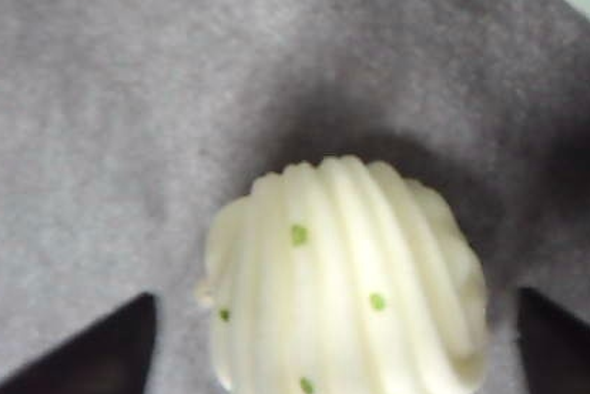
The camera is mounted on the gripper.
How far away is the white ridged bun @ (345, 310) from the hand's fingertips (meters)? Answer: 0.021
